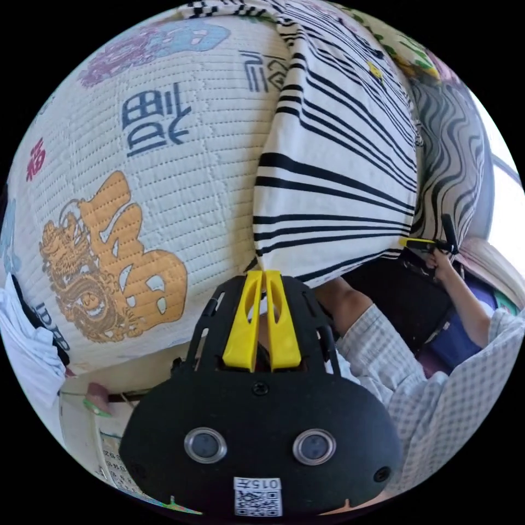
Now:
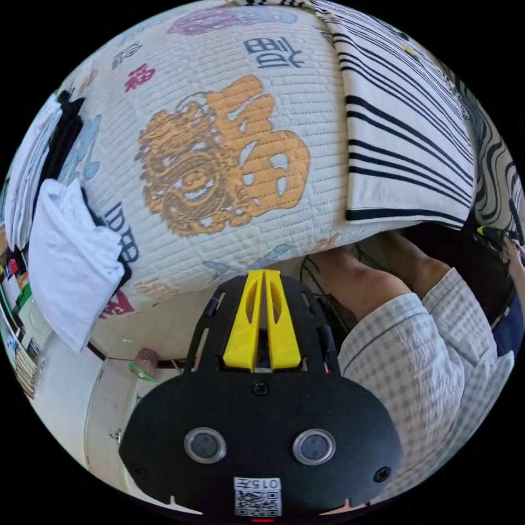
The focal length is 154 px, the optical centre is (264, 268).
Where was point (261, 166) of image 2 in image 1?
[140, 289]
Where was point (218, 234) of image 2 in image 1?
[121, 341]
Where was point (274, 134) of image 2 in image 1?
[146, 255]
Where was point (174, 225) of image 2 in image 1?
[86, 333]
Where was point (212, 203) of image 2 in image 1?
[109, 320]
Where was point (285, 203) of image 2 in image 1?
[168, 319]
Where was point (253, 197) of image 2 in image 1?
[139, 317]
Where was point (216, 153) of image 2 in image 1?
[99, 278]
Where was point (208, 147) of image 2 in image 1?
[92, 271]
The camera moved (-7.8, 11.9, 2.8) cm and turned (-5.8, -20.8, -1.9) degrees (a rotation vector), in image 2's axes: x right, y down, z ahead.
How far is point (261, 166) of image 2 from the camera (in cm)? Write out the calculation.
Same point in image 1: (140, 289)
Lens distortion: too large to triangulate
Depth ≈ 15.2 cm
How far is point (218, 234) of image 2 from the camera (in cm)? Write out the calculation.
Same point in image 1: (121, 341)
Lens distortion: too large to triangulate
Depth ≈ 18.3 cm
